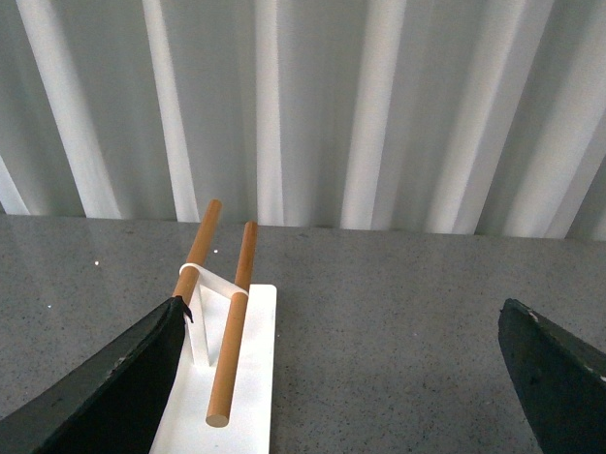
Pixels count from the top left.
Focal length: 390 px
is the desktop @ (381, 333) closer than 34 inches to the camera Yep.
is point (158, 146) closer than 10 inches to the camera Nope.
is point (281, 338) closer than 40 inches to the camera Yep.
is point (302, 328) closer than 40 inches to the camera Yep.
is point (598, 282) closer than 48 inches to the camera Yep.
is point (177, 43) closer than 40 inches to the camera Yep.
